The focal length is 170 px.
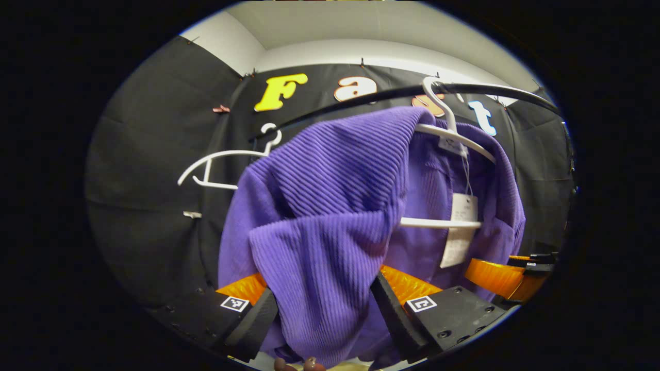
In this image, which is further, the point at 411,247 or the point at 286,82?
the point at 286,82

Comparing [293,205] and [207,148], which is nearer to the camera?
[293,205]

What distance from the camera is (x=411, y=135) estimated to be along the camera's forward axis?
10.4cm

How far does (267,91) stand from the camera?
0.821 meters

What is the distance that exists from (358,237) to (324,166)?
0.058 metres

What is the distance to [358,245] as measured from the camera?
0.331 ft

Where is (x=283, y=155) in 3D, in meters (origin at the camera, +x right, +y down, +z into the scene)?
(-0.034, -0.028, 0.117)

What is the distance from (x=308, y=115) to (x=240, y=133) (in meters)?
0.723

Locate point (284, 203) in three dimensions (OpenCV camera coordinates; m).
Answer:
(-0.032, 0.012, 0.115)

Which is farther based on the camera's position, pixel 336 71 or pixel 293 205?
pixel 336 71

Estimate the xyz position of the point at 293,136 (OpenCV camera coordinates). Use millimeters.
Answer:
(-169, -277, 731)

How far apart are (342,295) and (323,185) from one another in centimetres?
9.2

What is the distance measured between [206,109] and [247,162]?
0.556 meters

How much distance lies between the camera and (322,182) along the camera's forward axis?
0.107 m

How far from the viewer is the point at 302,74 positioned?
0.809m

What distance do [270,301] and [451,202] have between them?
18.8 cm

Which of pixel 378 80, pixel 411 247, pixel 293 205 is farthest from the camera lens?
pixel 378 80

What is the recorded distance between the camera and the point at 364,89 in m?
0.733

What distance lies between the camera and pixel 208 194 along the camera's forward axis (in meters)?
0.754

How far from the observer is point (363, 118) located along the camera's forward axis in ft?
0.385

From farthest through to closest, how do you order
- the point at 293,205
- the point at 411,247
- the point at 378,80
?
the point at 378,80
the point at 411,247
the point at 293,205

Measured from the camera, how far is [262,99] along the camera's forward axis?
81.4cm

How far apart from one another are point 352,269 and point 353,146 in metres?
0.095
